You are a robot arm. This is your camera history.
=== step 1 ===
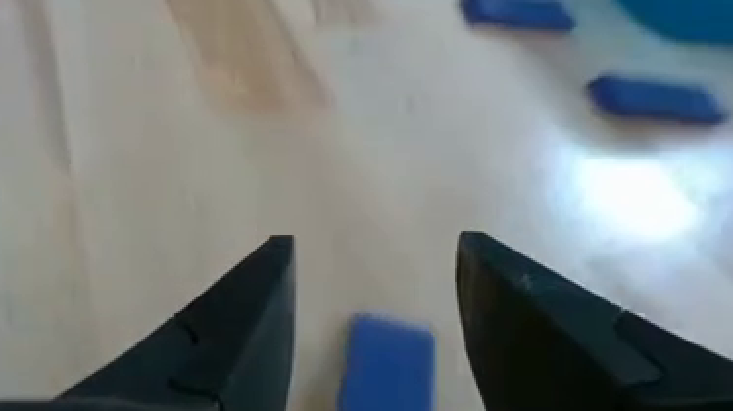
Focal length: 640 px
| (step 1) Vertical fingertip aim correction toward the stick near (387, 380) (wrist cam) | down |
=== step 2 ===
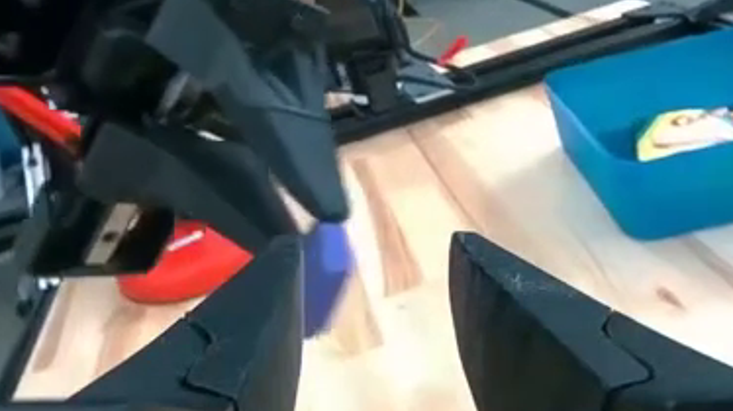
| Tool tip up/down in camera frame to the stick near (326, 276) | down |
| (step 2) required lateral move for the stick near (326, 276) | left |
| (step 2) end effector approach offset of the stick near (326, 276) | 3.4 centimetres |
